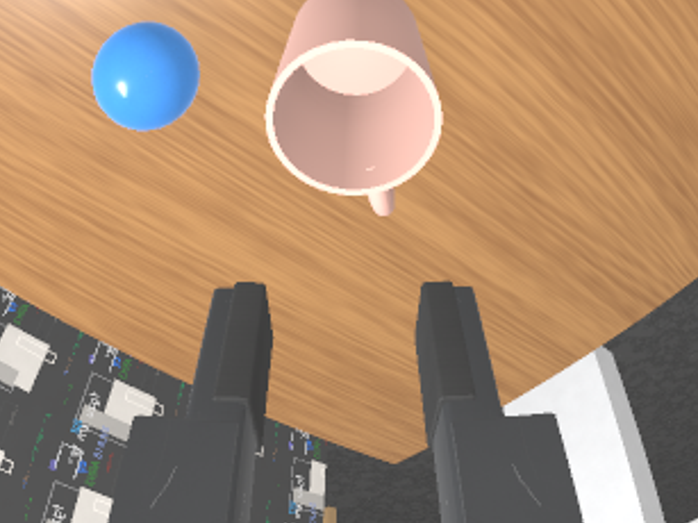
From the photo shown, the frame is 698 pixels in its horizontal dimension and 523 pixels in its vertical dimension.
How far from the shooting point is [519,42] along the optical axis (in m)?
0.270

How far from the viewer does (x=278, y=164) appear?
330 mm

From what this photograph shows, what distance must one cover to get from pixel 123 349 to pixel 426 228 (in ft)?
0.995

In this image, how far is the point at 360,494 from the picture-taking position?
99.85 inches

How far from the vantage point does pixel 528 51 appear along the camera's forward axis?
0.274 metres

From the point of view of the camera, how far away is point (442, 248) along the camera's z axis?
1.235 ft

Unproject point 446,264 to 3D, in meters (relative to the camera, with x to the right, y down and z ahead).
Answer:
(0.071, 0.003, 0.387)

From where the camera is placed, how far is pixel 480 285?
40.1 centimetres

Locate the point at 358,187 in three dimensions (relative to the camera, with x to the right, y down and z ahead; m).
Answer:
(0.004, -0.031, 0.226)

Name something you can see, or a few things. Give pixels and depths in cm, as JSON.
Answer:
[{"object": "mug", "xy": [355, 94], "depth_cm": 29.2}, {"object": "ball", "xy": [146, 76], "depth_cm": 23.2}]

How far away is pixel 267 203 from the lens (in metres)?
0.351

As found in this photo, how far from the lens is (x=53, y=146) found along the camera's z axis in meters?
0.320
